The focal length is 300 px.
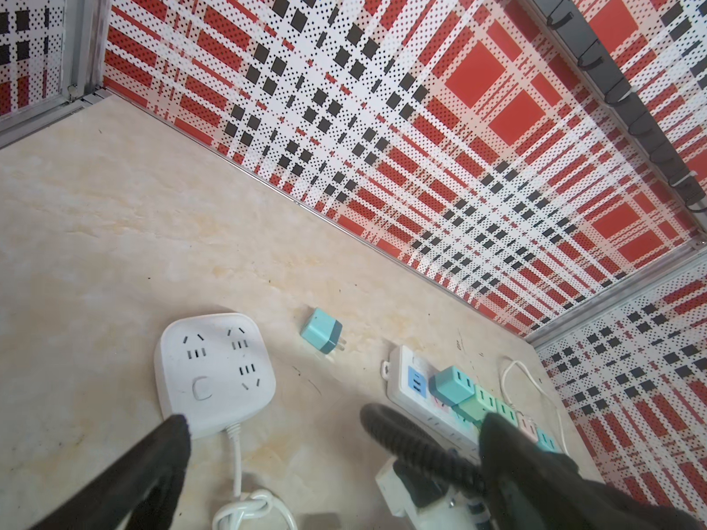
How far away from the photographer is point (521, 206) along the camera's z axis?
26.81 inches

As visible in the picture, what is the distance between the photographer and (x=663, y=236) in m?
0.73

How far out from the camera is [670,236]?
73.4 cm

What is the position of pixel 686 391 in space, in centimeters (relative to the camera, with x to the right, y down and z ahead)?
(69.5, 24.8, 67.2)

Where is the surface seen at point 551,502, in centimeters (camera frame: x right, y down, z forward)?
(4.3, 4.9, 6.9)

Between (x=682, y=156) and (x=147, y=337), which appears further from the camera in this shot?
(x=682, y=156)

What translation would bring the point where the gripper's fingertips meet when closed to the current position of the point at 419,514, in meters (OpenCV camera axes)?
(0.052, 0.112, 0.117)

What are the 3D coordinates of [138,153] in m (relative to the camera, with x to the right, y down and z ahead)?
(-0.307, -0.150, 0.405)

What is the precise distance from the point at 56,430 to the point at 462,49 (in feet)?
2.10

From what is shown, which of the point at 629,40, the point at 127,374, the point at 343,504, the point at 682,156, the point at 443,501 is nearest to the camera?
the point at 443,501

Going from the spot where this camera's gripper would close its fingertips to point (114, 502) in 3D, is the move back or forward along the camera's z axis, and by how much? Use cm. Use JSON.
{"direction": "back", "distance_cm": 3.3}

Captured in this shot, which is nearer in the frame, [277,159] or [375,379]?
[375,379]

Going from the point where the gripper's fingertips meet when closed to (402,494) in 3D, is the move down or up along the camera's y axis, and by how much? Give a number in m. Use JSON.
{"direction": "down", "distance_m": 0.105}

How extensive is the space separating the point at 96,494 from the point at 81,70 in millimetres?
604

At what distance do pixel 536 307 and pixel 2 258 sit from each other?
1.04 m

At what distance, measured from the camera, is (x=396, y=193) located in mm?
652

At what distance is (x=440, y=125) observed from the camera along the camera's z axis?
55.8cm

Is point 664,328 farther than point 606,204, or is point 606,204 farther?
point 664,328

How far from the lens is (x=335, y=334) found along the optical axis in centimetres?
39.5

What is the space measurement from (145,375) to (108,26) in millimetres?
494

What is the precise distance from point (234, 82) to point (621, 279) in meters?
1.00

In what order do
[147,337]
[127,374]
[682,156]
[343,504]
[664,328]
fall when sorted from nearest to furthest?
[127,374] → [147,337] → [343,504] → [682,156] → [664,328]

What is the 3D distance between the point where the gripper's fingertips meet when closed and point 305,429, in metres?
0.26

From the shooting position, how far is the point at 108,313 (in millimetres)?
263

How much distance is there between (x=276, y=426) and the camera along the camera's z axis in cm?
30.1

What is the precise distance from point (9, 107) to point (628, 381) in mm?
1259

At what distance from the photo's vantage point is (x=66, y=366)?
0.733 feet
